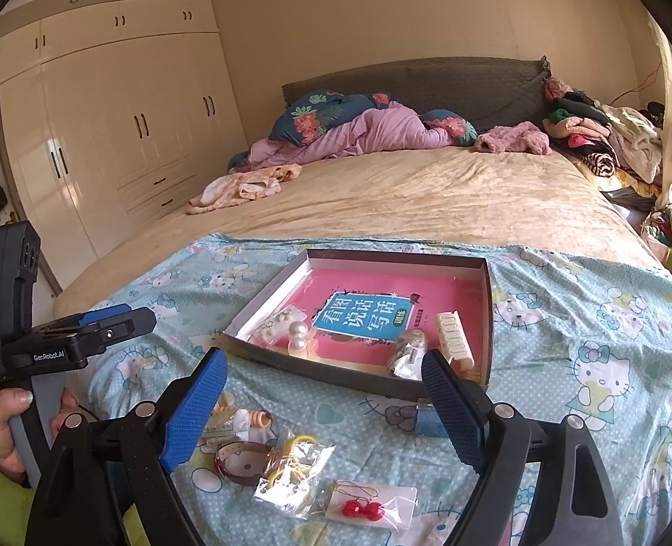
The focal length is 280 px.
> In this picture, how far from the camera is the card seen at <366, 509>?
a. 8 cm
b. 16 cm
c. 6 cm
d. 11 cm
b
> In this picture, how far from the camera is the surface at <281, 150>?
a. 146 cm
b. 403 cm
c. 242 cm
a
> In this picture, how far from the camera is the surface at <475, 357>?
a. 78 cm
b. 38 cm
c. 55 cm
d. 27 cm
d
